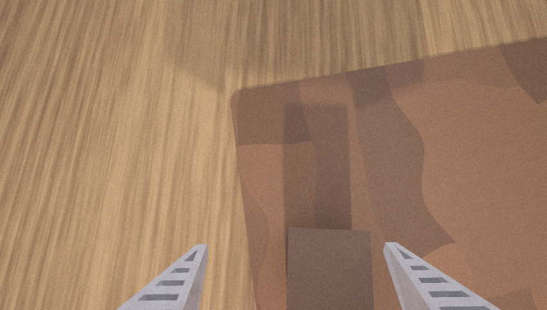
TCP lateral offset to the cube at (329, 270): Right by 0.6 inches
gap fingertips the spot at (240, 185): 2.5 inches
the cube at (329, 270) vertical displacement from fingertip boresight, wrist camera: Down by 0.4 inches
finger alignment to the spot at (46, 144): Left by 6.4 inches; up by 0.2 inches
